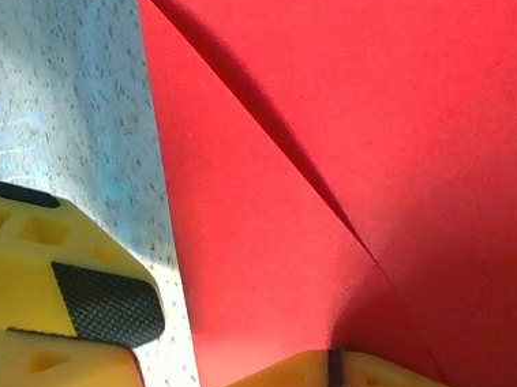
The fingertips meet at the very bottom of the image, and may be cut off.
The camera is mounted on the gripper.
Question: Say how the jaws should travel, in their own frame, to arrive at the red paper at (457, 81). A rough figure will do.
Answer: Head 1 cm to the right, 6 cm up and 1 cm back.

